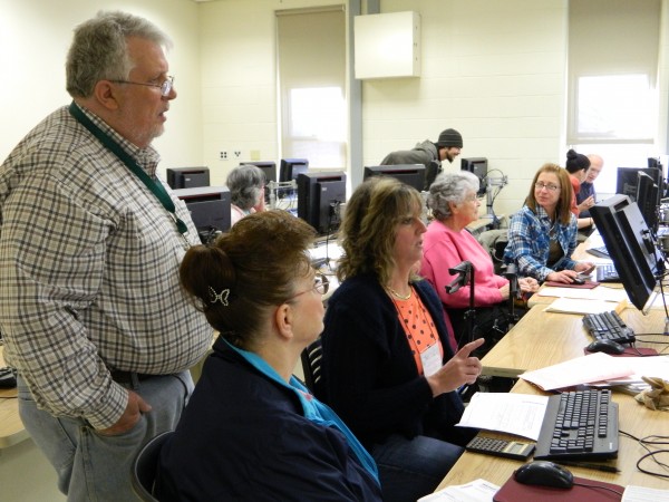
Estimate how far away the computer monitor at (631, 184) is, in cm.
518.8
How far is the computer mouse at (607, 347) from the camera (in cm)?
236.9
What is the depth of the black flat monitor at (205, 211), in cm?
332.6
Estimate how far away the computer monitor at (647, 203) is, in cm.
418.0
